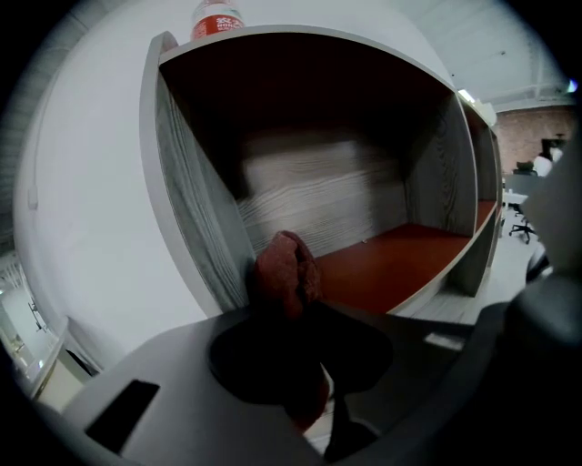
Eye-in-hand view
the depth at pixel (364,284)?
130mm

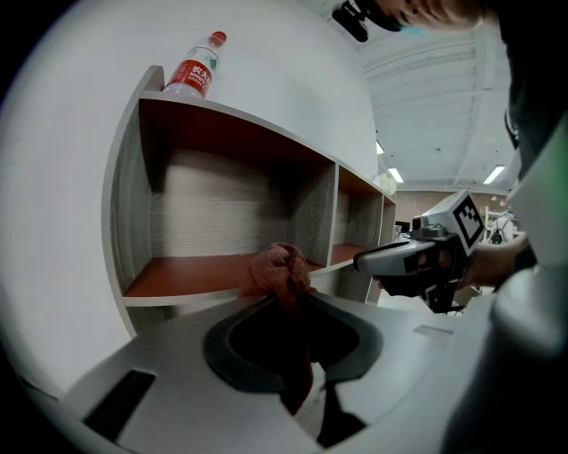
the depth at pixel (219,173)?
239mm

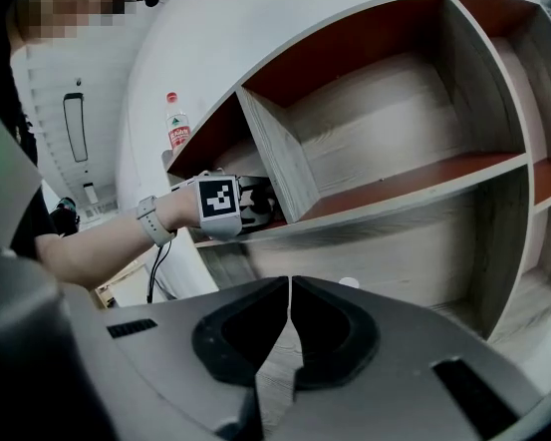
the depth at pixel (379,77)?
155mm

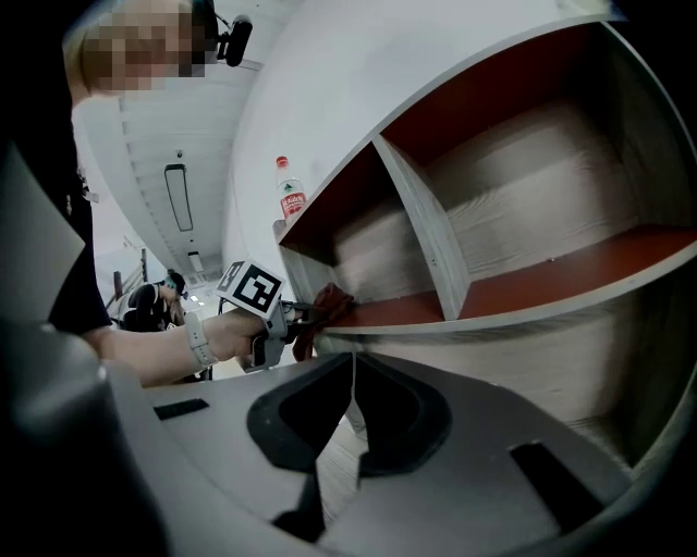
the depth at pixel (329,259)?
453mm

